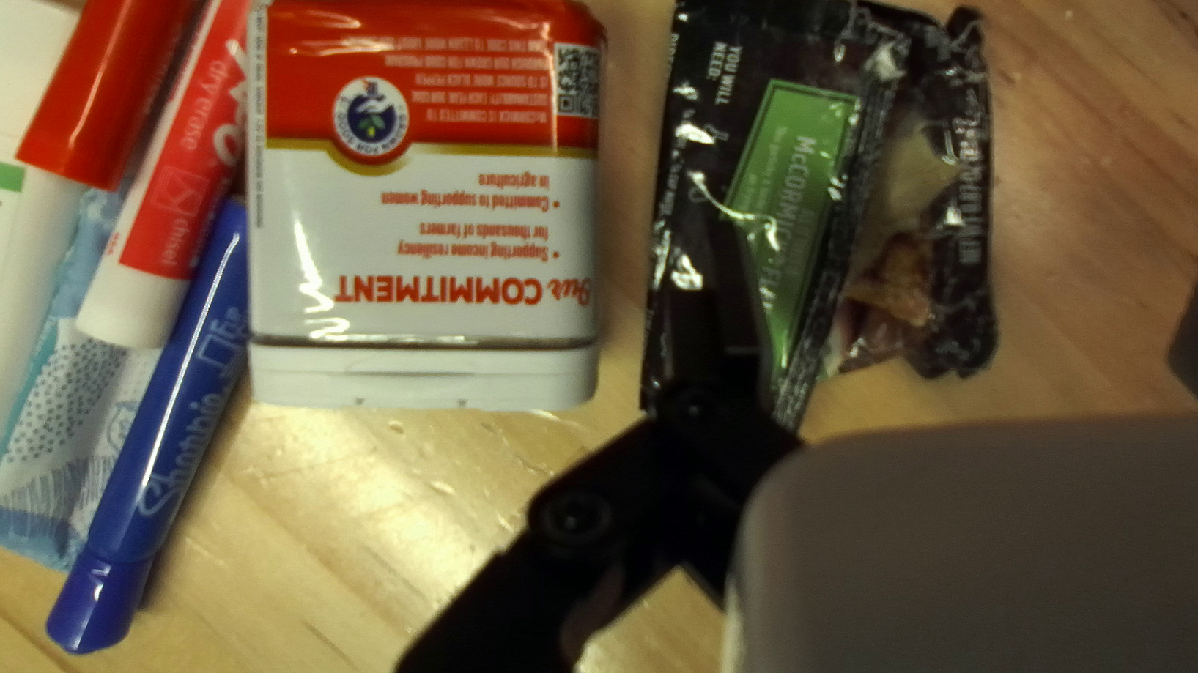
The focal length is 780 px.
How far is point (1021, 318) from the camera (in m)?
0.196
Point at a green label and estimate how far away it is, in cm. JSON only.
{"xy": [794, 197], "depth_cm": 17.4}
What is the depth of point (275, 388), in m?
0.155
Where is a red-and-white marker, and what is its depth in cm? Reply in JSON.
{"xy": [179, 161], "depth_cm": 16.8}
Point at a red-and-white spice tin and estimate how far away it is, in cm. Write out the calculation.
Location: (429, 197)
Endpoints: (250, 196), (593, 202)
Size in pixels = sqrt((593 - 250)^2 + (202 - 196)^2) = 343 px
Real size ≈ 6.7 cm
Distance from the camera = focal length * real size / size in pixels = 780 * 6.7 / 343 = 15.2 cm
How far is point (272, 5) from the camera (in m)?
0.148
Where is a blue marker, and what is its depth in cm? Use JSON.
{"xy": [165, 467], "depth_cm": 18.4}
